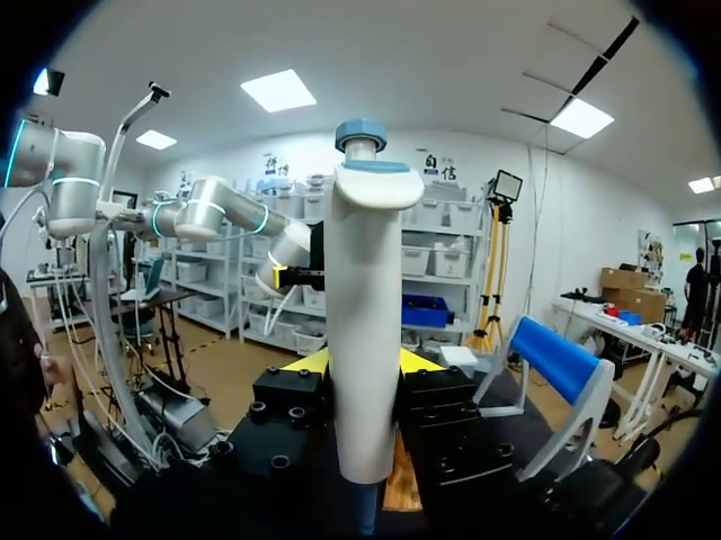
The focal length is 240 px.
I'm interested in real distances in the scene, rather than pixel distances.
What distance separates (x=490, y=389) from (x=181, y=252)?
11.334 ft

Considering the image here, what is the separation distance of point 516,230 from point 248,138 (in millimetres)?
3721

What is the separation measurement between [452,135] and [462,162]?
363mm

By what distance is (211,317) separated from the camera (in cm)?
251.4

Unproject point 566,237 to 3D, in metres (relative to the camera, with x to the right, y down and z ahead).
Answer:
(2.452, -0.306, 2.126)

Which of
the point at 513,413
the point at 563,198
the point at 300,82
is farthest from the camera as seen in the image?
the point at 563,198

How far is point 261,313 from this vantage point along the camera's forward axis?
2.479 m

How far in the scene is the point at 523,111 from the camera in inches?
62.93

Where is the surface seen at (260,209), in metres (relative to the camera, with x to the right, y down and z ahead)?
(-0.339, -0.173, 0.706)

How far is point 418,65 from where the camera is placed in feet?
4.506

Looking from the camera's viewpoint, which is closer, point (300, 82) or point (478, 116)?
point (300, 82)

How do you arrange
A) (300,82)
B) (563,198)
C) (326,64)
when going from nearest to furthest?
(326,64) → (300,82) → (563,198)

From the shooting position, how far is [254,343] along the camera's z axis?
7.687ft

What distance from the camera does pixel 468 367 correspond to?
2.070 feet

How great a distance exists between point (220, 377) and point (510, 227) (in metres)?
3.213

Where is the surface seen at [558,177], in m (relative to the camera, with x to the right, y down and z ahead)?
(2.428, -1.082, 2.112)

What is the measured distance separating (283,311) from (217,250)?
103.3cm

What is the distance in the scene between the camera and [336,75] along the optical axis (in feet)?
5.249

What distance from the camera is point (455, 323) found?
1960 mm

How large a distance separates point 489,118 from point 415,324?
222.7 centimetres

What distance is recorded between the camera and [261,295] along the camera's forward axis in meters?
2.236

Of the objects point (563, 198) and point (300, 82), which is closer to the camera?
point (300, 82)

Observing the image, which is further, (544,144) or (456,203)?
(544,144)
